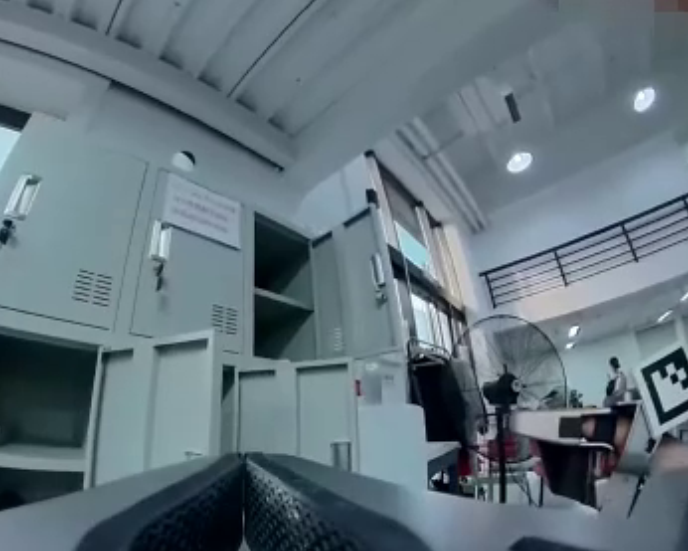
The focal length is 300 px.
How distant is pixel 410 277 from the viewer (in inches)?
154.07

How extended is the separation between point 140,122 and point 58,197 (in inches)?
40.89

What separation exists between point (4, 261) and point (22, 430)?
0.51m

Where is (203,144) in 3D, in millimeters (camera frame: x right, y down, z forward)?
(-701, -730, 1439)

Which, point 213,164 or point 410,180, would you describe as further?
point 410,180

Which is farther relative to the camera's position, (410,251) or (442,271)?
(442,271)

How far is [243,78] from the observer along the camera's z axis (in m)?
1.47

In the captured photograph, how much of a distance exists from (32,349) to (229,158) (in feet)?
4.56

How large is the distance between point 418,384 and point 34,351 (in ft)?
7.81

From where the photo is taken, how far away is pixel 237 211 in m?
0.78

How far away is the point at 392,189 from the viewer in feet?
16.31

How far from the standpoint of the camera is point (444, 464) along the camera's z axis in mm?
1397

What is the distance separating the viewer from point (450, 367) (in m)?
2.31

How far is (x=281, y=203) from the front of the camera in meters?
1.79

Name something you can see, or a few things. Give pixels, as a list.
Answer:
- lockers (122, 382)

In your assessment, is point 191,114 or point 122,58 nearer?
point 122,58

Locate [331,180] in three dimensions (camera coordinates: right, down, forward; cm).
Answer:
(-8.2, -76.9, 245.1)

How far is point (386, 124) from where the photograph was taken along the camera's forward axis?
1643 millimetres
